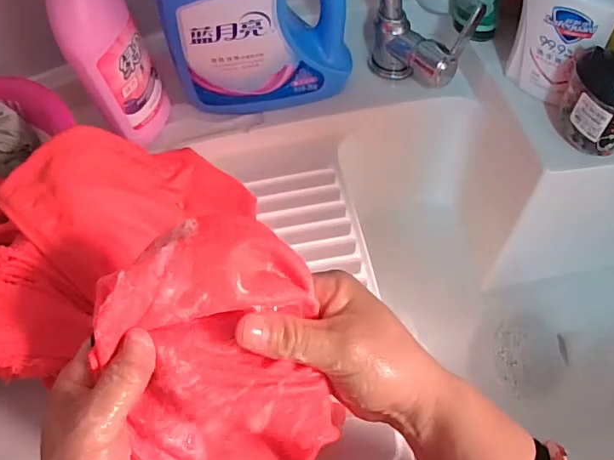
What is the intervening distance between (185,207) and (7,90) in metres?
0.219

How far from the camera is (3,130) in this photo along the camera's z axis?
0.459 meters

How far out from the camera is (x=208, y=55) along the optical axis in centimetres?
47.6

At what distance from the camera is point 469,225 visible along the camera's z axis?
2.015 feet

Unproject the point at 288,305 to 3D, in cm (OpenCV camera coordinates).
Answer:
(-0.9, 3.8, 26.7)

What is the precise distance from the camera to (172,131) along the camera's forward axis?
21.24 inches

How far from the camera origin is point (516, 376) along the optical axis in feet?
1.937

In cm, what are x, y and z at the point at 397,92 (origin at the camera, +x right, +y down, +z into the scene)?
(11.2, -16.2, 59.5)

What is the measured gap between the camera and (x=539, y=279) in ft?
1.998

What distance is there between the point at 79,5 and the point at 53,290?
254 millimetres

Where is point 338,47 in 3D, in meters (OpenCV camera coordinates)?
(0.041, -0.186, 0.514)

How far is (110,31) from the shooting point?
1.388ft

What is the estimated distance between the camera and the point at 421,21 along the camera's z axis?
1.953 feet

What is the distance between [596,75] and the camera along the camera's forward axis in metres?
0.390
